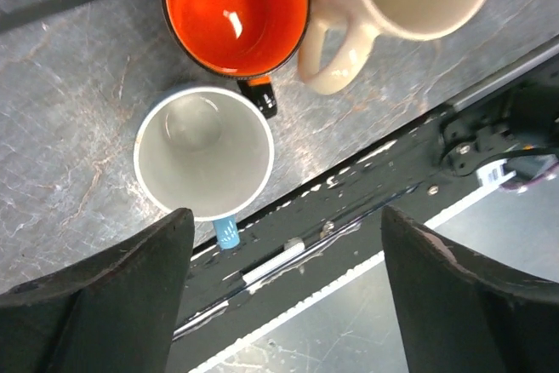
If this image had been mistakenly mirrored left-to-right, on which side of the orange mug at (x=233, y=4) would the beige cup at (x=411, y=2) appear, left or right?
Left.
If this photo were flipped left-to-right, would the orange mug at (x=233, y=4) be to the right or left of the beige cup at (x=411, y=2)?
Right.
